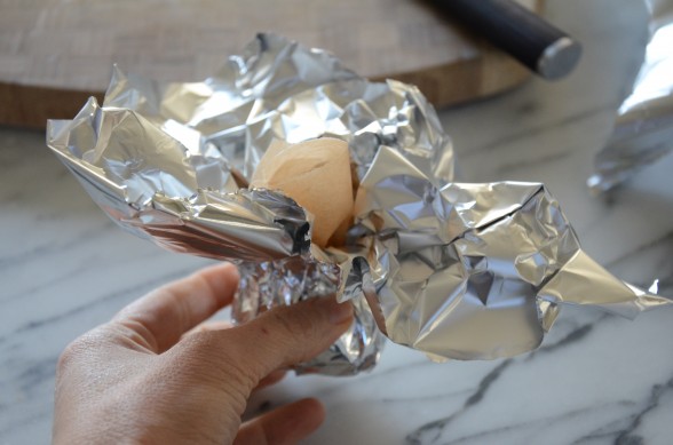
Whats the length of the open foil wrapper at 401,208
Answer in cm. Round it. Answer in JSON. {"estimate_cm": 23}
